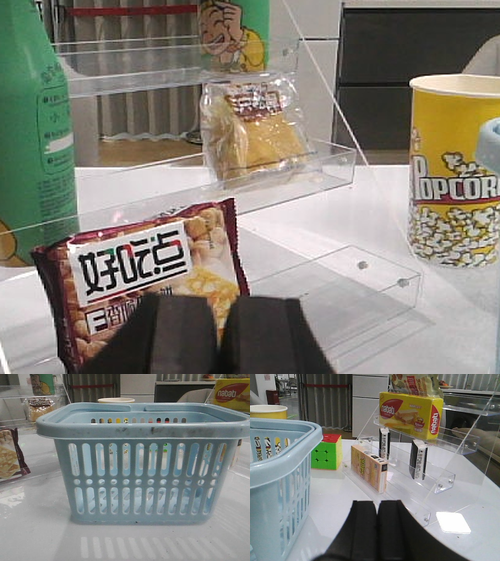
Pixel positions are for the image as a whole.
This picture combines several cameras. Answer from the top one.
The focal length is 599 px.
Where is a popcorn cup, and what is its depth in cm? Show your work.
Position in the image: (465, 170)
Opposite edges: (475, 266), (479, 77)
Size in the image = √((479 − 475)² + (266 − 77)²) = 189 px
Physical size ≈ 19.1 cm
Depth = focal length × physical size ÷ size in the image = 599 × 19.1 ÷ 189 = 60.5 cm
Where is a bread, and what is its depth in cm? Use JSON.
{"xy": [254, 133], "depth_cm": 49.7}
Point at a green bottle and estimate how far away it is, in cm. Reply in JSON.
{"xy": [16, 120], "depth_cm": 34.9}
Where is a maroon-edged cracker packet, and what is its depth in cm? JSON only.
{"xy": [153, 278], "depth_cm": 37.4}
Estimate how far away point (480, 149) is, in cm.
35.6
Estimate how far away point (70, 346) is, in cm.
34.7
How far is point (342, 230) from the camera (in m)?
0.702
